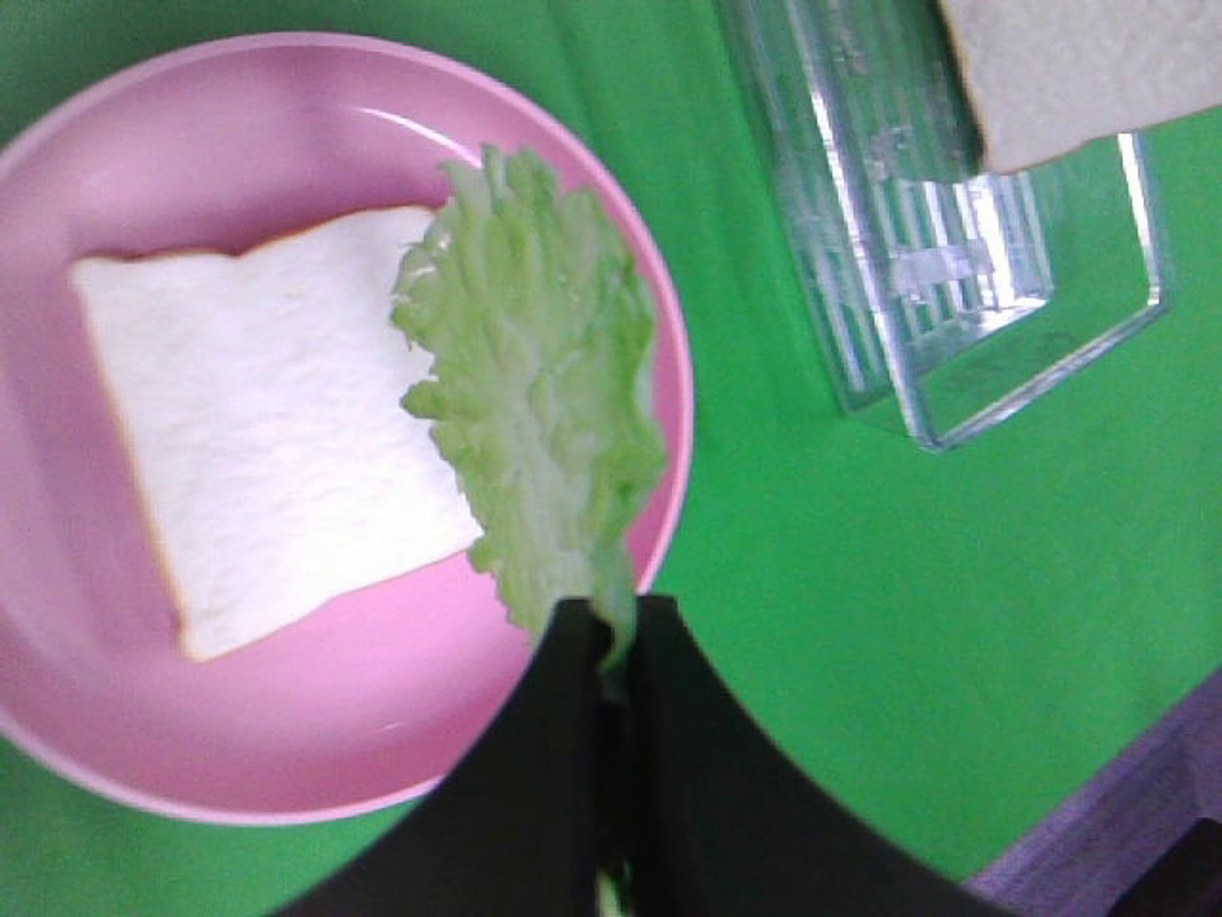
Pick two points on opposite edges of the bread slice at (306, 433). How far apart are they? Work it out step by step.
Actual size ≈ 9.4 cm
Edges: (252, 251), (353, 590)
Size in pixels = √((353 − 252)² + (590 − 251)²) = 354 px
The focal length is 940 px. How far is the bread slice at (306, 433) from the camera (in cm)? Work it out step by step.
Depth = focal length × actual size ÷ size in pixels = 940 × 9.4 ÷ 354 = 25.0 cm
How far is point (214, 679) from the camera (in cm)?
26.4
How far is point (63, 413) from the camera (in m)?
0.246
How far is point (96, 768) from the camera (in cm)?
23.0
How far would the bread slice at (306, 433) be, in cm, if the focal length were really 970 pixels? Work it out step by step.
Depth = focal length × actual size ÷ size in pixels = 970 × 9.4 ÷ 354 = 25.8 cm
